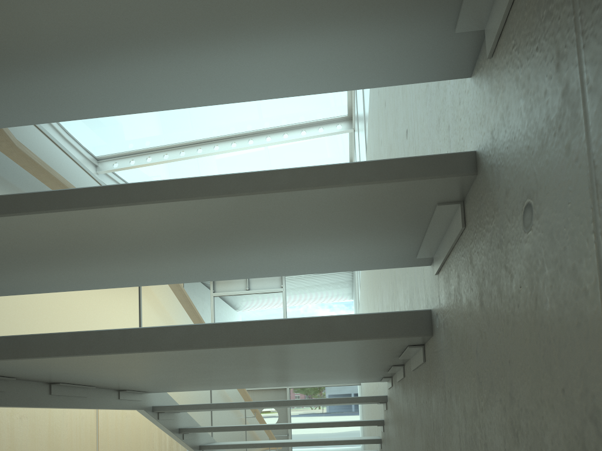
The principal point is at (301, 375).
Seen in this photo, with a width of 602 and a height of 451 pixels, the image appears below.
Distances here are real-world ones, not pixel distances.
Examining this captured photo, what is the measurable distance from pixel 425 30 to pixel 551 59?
26 centimetres

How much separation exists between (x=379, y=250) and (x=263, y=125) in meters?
8.14

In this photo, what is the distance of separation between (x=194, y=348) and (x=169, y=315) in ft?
8.15

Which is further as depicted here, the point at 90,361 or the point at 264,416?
the point at 264,416

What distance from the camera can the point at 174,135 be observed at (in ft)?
27.1

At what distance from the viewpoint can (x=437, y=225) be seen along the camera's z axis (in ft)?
3.20

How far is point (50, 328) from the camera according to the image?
2226mm

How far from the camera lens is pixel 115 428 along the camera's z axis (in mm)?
9422

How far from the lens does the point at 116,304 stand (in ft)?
9.42

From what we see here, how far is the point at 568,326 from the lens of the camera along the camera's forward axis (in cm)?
48

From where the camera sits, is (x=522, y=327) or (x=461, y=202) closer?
(x=522, y=327)

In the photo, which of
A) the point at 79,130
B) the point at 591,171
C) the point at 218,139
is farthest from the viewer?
the point at 218,139

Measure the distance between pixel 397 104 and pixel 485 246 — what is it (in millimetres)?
1308

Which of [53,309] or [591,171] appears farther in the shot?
[53,309]

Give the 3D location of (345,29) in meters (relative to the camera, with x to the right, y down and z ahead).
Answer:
(0.06, -0.47, 0.68)

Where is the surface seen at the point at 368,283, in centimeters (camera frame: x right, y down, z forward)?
(69, -93, 509)

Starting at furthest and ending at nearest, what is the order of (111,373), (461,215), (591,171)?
1. (111,373)
2. (461,215)
3. (591,171)

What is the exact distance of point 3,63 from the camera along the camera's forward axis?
2.34ft

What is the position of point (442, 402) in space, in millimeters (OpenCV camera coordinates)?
(336, 66, 1189)

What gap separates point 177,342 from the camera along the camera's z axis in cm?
135

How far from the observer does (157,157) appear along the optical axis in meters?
8.63

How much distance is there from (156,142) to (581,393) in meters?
9.26

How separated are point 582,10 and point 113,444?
32.1 feet
